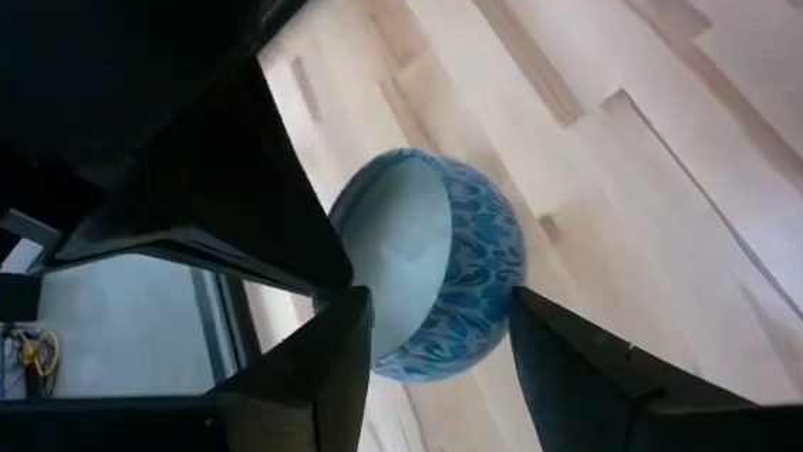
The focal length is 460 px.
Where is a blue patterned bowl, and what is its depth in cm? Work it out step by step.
Position in the image: (421, 215)
Opposite edges: (404, 150), (465, 369)
Span in pixels = sqrt((465 - 404)**2 + (369 - 150)**2) = 227 px
Physical span ~ 5.7 cm
Depth = focal length * physical span / span in pixels = 460 * 5.7 / 227 = 11.6 cm
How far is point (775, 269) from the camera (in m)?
0.233
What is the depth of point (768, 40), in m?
0.251
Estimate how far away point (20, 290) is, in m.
2.453
